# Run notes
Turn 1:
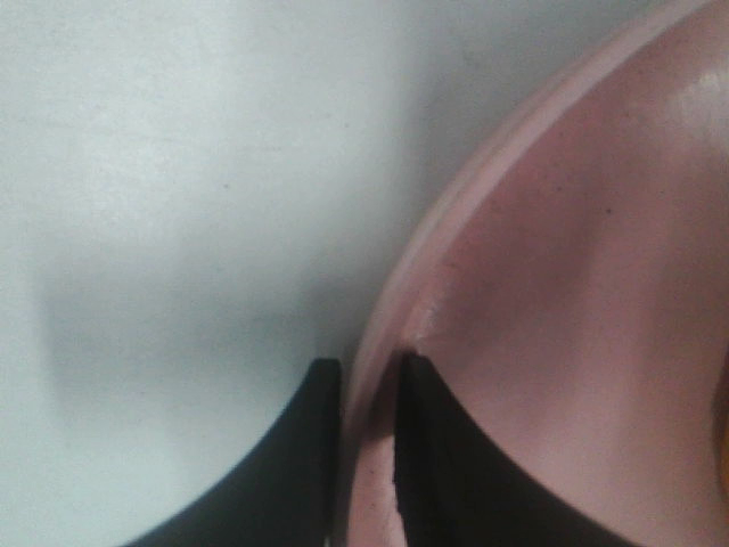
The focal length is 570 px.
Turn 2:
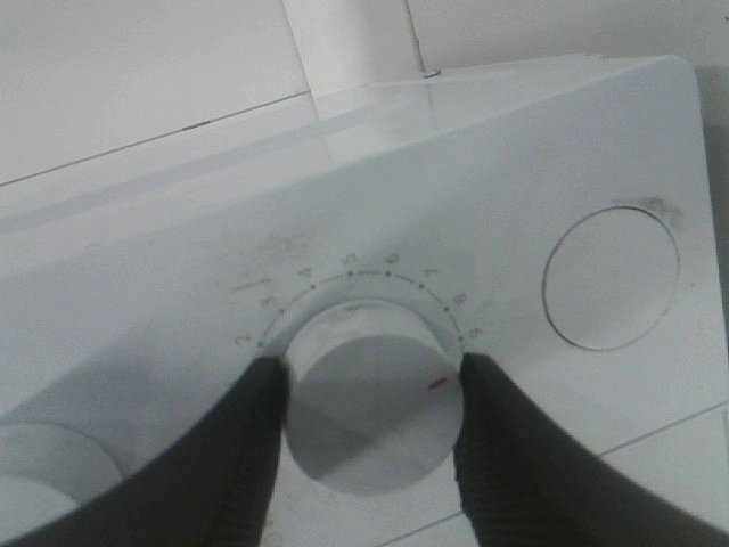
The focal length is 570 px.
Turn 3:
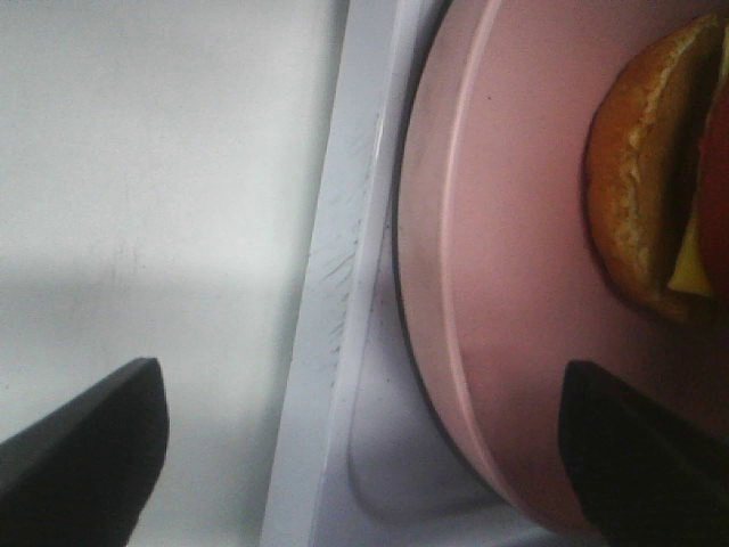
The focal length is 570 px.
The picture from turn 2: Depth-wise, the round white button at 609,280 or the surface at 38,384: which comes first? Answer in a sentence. I'd say the surface at 38,384.
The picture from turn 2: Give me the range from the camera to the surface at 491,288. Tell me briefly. Somewhere near 5.1 inches.
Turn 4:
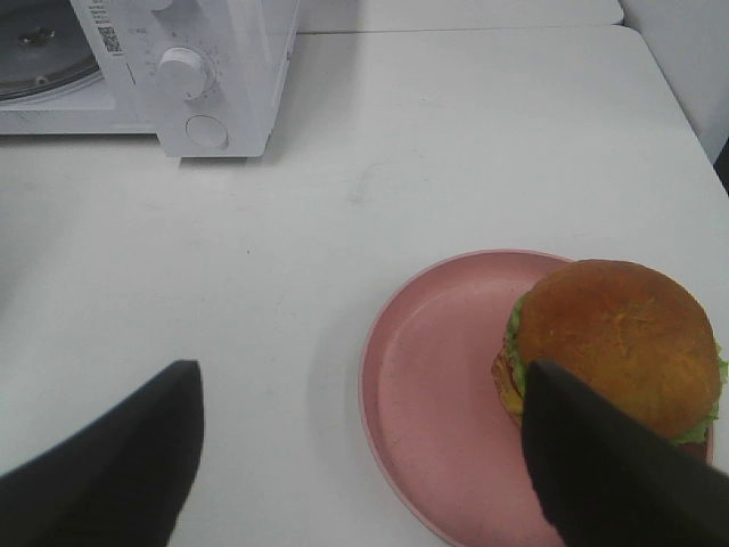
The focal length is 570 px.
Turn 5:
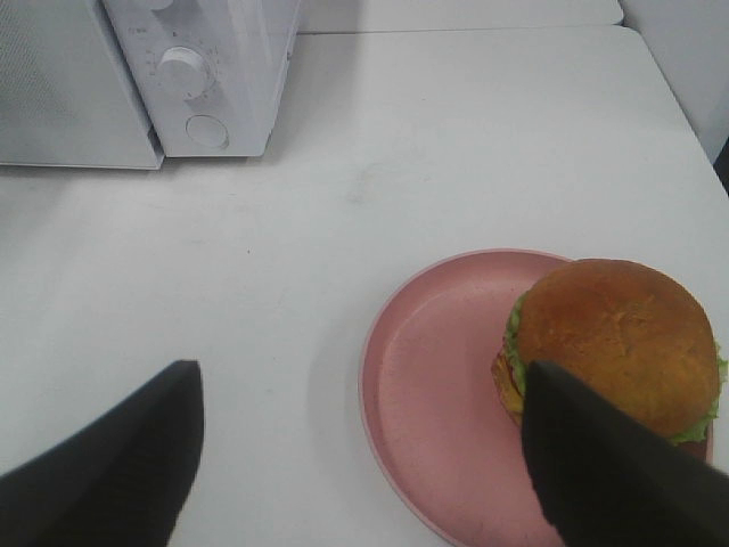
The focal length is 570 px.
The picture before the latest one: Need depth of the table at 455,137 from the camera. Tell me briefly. Maybe 21.8 inches.
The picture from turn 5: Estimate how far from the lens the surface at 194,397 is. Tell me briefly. Approximately 4.4 inches.
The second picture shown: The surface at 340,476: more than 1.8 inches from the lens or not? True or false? true
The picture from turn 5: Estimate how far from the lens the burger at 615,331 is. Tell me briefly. Somewhere near 11.1 inches.
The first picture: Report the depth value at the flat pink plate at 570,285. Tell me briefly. Roughly 4.3 inches.
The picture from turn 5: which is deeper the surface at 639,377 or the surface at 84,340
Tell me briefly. The surface at 84,340.
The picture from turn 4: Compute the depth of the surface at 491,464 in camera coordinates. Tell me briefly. 13.4 inches from the camera.
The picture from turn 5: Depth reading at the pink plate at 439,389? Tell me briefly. About 14.7 inches from the camera.
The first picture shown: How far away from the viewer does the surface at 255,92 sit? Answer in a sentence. Its depth is about 3.9 inches.
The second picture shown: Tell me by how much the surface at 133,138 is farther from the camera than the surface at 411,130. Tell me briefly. Just about 26.4 inches.
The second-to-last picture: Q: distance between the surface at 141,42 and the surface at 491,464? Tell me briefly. approx 15.3 inches
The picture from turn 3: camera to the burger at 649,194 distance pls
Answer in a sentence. The depth is 7.2 inches.
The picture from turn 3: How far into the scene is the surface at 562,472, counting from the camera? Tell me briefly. Around 7.3 inches.
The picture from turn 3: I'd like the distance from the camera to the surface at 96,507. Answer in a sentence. The surface at 96,507 sits about 3.6 inches away.
